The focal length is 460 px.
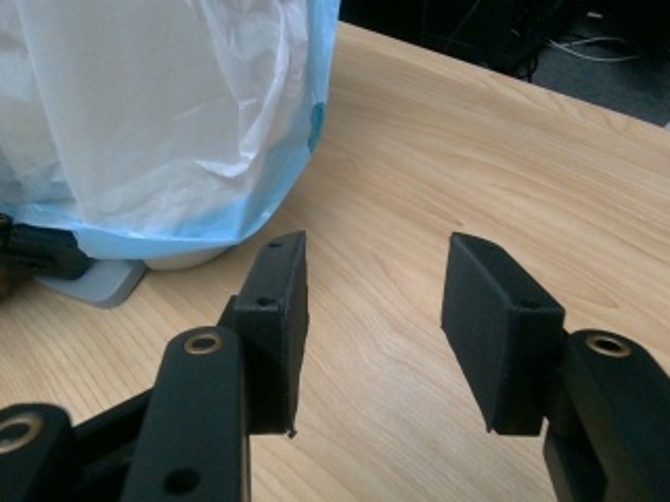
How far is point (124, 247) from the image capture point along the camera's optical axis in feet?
0.719

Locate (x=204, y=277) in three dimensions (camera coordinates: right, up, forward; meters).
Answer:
(-0.081, -0.016, 0.283)

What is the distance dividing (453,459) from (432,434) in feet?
0.045

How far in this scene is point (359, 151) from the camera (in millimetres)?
360

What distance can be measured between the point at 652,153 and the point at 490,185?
12.6 centimetres

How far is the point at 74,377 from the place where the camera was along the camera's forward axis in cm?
24.1

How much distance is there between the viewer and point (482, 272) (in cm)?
8.6

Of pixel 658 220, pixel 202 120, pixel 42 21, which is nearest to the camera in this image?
pixel 42 21

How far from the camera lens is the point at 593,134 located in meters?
0.355

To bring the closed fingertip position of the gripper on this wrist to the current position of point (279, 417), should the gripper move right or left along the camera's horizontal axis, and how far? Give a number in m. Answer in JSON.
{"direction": "left", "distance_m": 0.018}

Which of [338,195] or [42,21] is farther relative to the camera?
[338,195]

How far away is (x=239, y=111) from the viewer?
7.67 inches

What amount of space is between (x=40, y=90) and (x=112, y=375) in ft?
0.477

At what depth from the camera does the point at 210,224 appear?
0.224 m

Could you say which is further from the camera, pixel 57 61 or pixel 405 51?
pixel 405 51

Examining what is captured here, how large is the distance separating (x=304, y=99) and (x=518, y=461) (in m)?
0.194

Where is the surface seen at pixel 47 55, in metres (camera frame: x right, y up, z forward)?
(-0.104, 0.071, 0.163)

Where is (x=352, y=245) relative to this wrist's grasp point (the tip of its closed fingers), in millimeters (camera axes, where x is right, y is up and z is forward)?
(3, 10, 179)

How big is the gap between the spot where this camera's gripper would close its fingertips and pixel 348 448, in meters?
0.127

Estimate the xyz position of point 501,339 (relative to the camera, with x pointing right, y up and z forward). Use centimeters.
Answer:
(2.8, -1.5, 7.7)

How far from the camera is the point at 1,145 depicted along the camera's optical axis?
0.214 m

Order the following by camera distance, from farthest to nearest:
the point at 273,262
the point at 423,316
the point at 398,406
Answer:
1. the point at 423,316
2. the point at 398,406
3. the point at 273,262

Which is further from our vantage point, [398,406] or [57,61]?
[398,406]

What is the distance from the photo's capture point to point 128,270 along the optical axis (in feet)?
0.894

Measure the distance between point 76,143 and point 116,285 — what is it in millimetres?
104

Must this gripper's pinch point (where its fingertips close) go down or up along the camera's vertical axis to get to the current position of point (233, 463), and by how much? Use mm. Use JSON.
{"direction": "down", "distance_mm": 17}

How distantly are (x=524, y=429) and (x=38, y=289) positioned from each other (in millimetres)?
301
